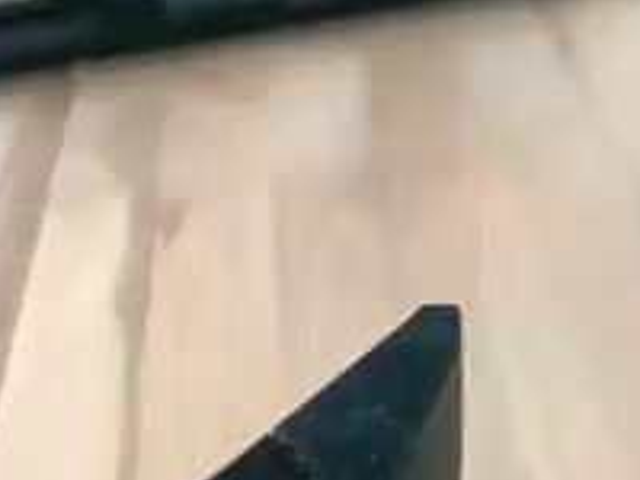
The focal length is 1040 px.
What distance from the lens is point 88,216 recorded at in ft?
1.429

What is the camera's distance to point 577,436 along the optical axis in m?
0.296

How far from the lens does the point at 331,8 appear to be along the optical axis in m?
0.535

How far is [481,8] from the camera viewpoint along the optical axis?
0.528 meters

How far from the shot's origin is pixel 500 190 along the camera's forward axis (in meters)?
0.397

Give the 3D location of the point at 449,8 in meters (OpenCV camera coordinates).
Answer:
(0.068, -0.121, 0.534)

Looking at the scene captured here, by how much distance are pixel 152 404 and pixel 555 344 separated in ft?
0.420

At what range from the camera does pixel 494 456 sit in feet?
0.972

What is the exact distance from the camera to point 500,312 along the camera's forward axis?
1.125 feet

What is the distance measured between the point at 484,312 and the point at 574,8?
9.06 inches

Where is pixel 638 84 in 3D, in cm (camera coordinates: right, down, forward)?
(14.1, -6.8, 44.2)

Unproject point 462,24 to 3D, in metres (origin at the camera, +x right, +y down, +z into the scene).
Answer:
(0.073, -0.110, 0.518)

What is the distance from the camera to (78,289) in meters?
0.397

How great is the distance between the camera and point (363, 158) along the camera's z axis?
434 millimetres

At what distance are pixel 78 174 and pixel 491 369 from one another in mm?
219

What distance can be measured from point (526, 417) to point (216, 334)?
0.368 ft

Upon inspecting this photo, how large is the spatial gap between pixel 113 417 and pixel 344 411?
27.2 cm
